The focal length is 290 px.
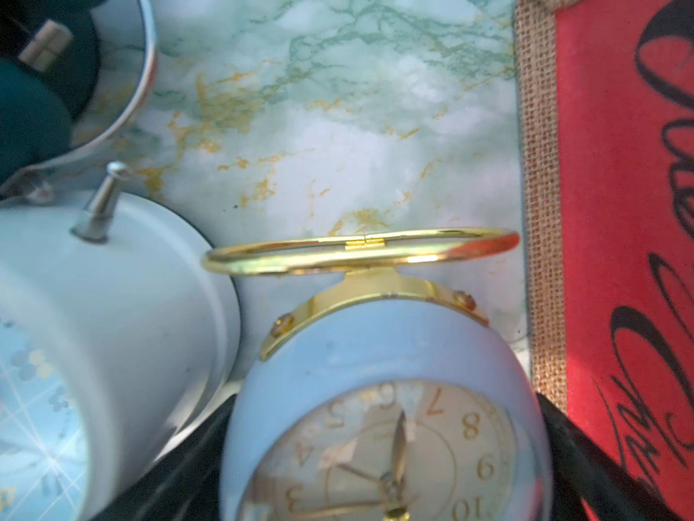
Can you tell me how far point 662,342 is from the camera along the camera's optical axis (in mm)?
79

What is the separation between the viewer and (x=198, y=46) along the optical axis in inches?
3.82

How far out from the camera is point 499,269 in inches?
4.23

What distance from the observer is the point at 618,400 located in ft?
0.320

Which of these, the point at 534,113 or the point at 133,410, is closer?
the point at 133,410

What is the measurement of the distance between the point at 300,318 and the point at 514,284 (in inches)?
3.30

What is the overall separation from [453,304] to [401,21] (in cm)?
9.0

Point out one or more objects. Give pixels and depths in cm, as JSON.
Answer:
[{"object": "light blue round alarm clock", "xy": [378, 357], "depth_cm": 6.4}, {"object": "red lettered panel", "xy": [671, 226], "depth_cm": 7.2}]

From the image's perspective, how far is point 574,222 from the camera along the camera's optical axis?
102 millimetres

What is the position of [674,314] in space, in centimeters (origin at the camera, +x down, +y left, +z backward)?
(1.5, -9.5, -7.5)

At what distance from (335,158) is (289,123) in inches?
0.73

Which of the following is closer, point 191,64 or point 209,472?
point 209,472

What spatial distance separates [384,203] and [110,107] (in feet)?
0.307

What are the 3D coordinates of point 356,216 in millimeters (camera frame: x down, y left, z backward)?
(-15, -4, -105)

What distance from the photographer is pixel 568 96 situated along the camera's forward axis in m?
0.095

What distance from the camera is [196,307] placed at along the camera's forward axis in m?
0.085

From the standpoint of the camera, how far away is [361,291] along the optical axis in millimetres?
76
